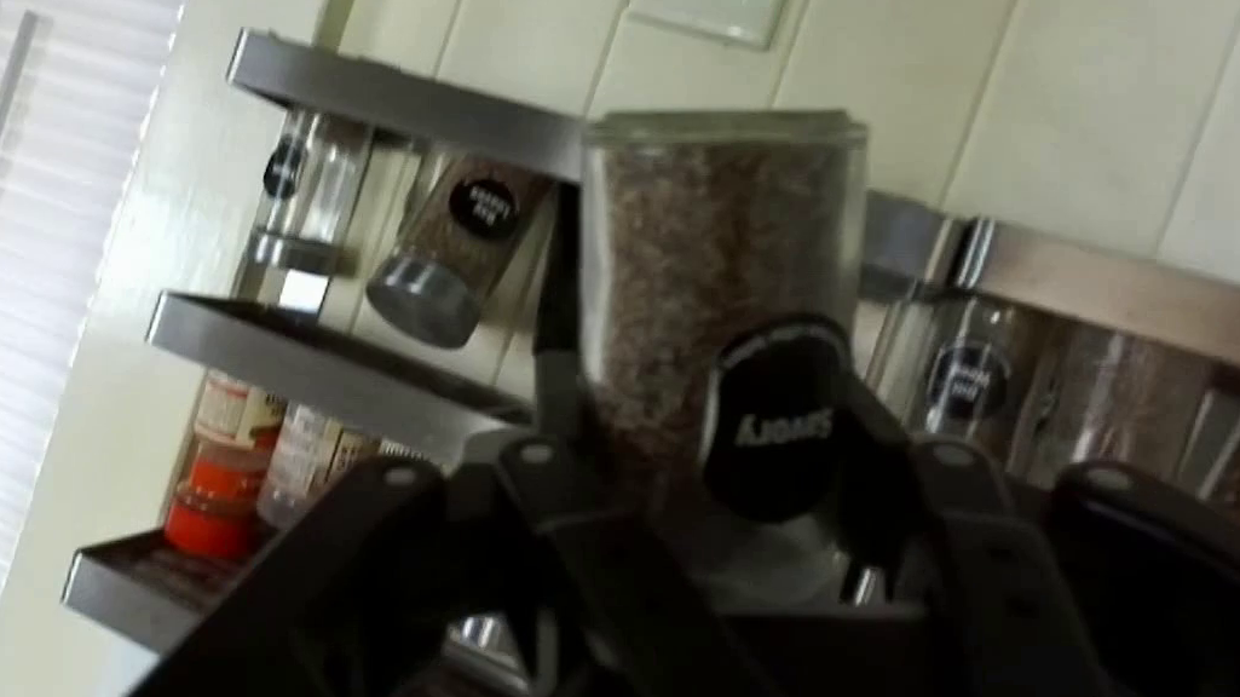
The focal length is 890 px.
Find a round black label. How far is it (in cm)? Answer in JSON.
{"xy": [483, 206], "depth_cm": 34.1}
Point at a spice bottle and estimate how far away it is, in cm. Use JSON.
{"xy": [439, 272], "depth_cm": 32.7}
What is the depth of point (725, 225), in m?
0.127
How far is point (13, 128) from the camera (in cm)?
66.5
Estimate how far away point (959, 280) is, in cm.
29.8
